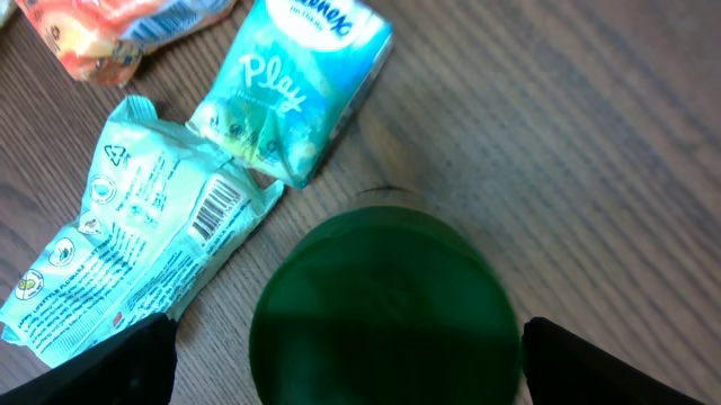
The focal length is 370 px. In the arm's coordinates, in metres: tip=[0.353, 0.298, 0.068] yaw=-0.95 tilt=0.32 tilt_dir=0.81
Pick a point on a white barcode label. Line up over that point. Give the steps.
White barcode label: pixel (223, 197)
Going straight down, the gripper lands at: (356, 335)
Error right in the image ≈ -0.059 m
Error up in the image ≈ 0.029 m
Image right, in the arm's axes = (cos(yaw), sin(yaw)) = (cos(-0.95), sin(-0.95)) = (0.582, -0.813)
Image up, in the arm's axes = (-sin(yaw), cos(yaw)) = (0.813, 0.582)
Move = error right × image right + error up × image up = -0.059 × (0.582, -0.813) + 0.029 × (0.813, 0.582) = (-0.011, 0.065) m
New position = tip + move = (0.353, 0.298) + (-0.011, 0.065) = (0.342, 0.363) m
Distance to move = √((-0.011)² + 0.065²) = 0.066 m
Lined up before moving (within 0.02 m)? 0.066 ≥ 0.02, so no
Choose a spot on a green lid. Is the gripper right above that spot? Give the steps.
Green lid: pixel (384, 327)
Going straight down, the gripper lands at: (356, 335)
Error right in the image ≈ 0.007 m
Error up in the image ≈ 0.007 m
Image right, in the arm's axes = (cos(yaw), sin(yaw)) = (cos(-0.95), sin(-0.95)) = (0.582, -0.813)
Image up, in the arm's axes = (-sin(yaw), cos(yaw)) = (0.813, 0.582)
Move = error right × image right + error up × image up = 0.007 × (0.582, -0.813) + 0.007 × (0.813, 0.582) = (0.010, -0.002) m
New position = tip + move = (0.353, 0.298) + (0.010, -0.002) = (0.363, 0.296) m
Distance to move = √(0.010² + (-0.002)²) = 0.010 m
Lined up (within 0.02 m)? 0.010 < 0.02, so yes
